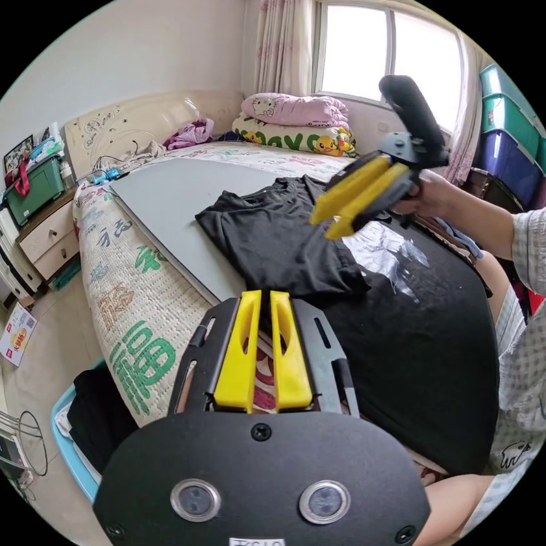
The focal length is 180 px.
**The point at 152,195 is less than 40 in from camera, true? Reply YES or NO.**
YES

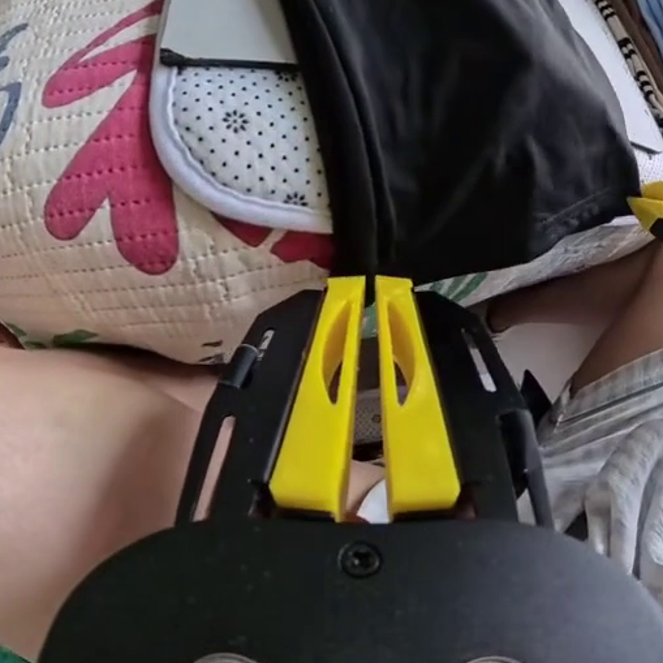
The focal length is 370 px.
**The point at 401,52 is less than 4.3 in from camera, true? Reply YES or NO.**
NO

